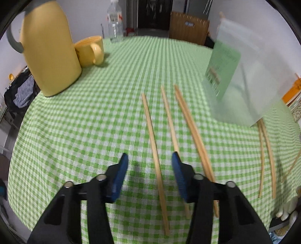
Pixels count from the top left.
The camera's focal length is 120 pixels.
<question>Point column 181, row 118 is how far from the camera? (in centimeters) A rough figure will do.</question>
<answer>20</answer>
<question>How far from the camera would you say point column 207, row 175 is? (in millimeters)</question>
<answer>145</answer>
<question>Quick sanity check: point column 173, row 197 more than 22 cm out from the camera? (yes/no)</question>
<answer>no</answer>
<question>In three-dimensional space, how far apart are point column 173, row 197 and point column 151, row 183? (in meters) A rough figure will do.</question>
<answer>0.04</answer>
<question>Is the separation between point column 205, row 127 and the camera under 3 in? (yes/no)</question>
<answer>no</answer>
